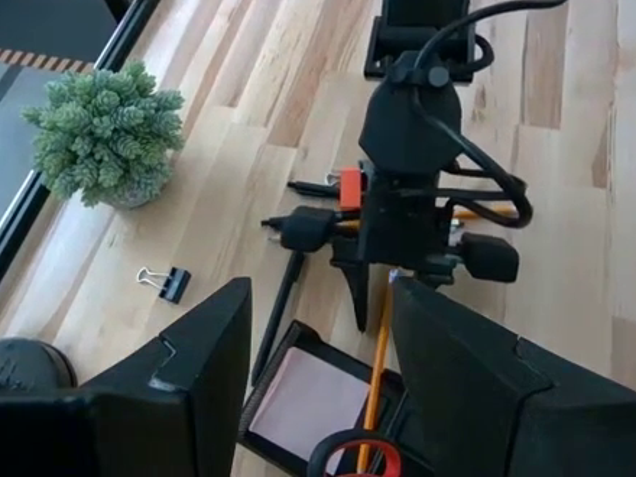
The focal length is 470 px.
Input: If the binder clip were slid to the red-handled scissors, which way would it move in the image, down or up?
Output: down
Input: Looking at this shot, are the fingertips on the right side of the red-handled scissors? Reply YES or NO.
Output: NO.
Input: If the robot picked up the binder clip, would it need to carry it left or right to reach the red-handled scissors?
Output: right
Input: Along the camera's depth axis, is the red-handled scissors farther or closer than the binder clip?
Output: closer
